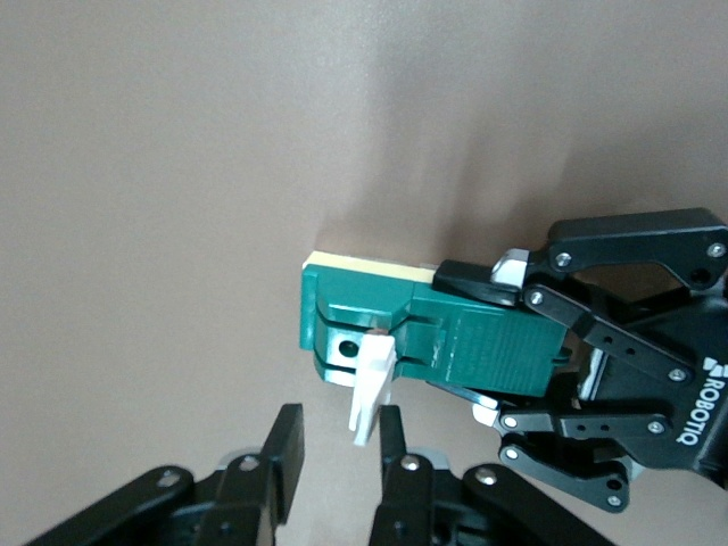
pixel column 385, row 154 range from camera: 19 cm
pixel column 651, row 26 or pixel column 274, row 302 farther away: Pixel column 274, row 302
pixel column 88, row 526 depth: 9 cm
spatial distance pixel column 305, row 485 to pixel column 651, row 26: 30 cm
